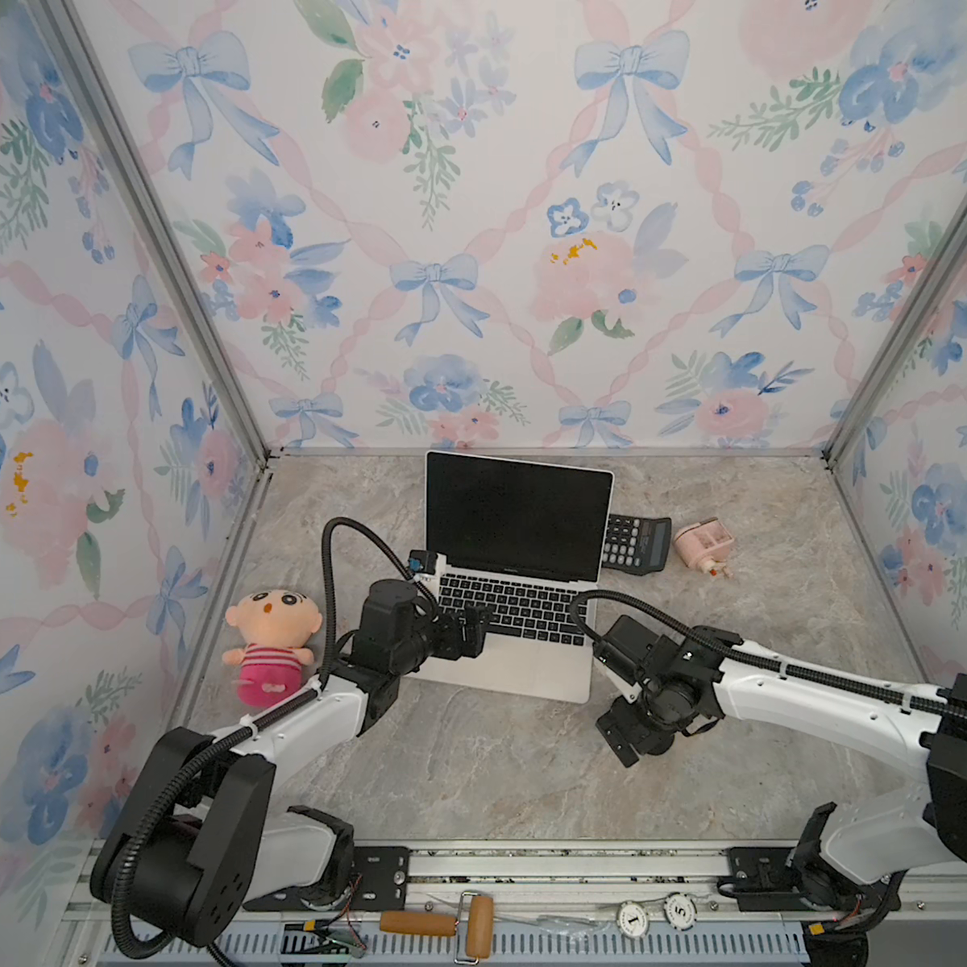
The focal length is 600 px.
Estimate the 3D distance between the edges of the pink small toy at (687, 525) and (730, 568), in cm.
11.0
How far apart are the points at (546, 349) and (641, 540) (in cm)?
38.1
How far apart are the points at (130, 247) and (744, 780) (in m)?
1.15
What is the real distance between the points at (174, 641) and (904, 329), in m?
1.31
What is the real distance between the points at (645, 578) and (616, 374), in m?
0.39
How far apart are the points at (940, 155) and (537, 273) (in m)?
0.58
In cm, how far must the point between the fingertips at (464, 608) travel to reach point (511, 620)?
11.1
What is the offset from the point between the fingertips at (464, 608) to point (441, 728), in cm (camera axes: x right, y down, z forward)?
-3.2, 17.3, -1.6
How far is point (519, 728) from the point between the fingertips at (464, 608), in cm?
19.2
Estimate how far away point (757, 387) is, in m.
1.15
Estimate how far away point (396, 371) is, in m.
1.12
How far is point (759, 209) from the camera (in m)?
0.90
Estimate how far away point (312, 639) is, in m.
0.93
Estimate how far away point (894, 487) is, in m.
1.08
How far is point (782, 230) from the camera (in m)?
0.92
